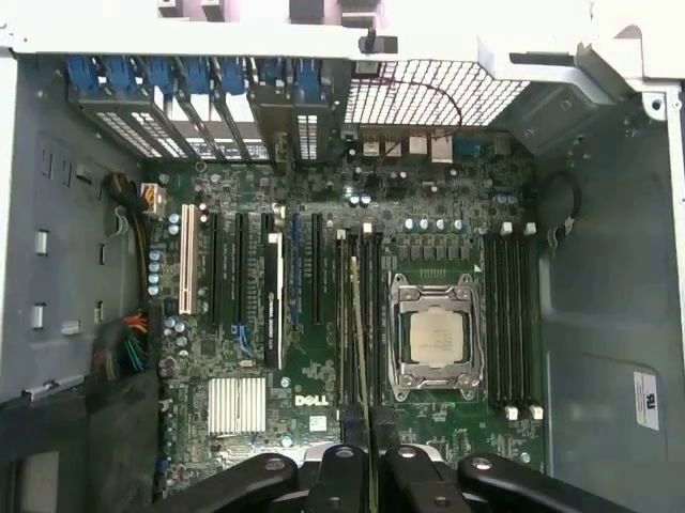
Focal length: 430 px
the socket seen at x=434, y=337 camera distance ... 13.4 in
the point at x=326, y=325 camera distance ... 13.5 in
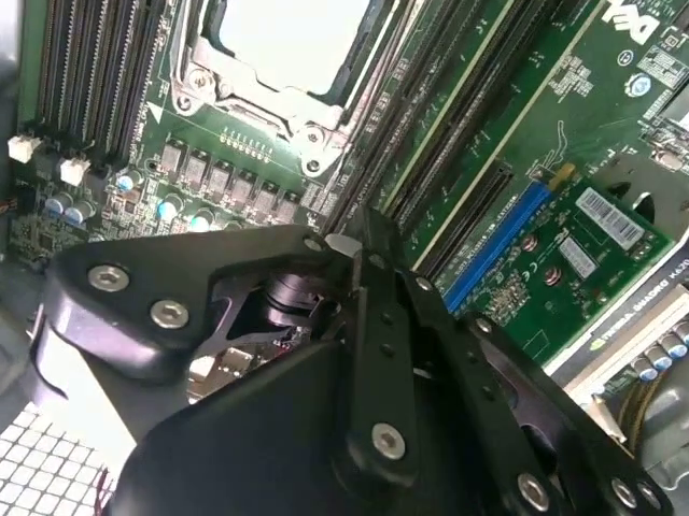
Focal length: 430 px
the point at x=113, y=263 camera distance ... 3.0 in
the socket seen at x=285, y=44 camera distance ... 5.8 in
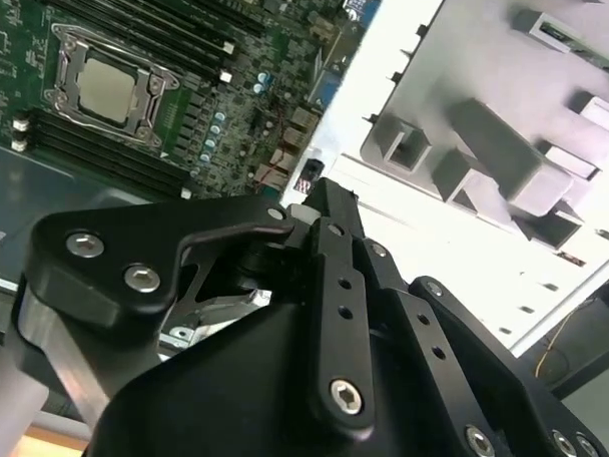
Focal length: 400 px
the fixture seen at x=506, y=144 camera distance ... 10.2 in
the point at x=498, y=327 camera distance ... 19.1 in
